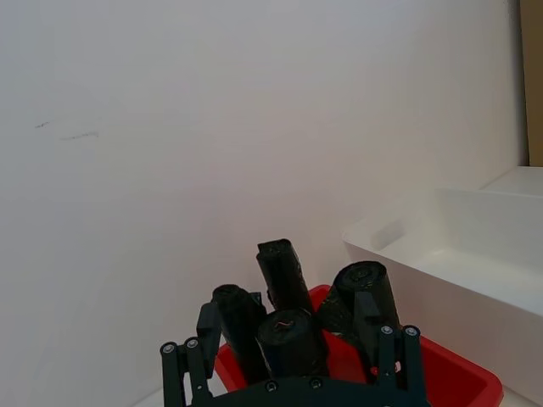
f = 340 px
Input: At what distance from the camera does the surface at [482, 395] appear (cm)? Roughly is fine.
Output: Close to 26 centimeters.
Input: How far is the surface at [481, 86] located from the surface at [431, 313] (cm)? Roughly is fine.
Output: About 56 centimeters, straight-line.
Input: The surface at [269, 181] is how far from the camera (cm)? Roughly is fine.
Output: I'd say 50 centimeters.
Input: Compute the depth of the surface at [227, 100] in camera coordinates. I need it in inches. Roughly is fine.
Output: Looks like 18 inches.
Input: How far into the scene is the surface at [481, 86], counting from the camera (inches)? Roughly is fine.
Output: Maybe 27 inches.
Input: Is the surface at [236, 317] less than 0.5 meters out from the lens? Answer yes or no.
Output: Yes
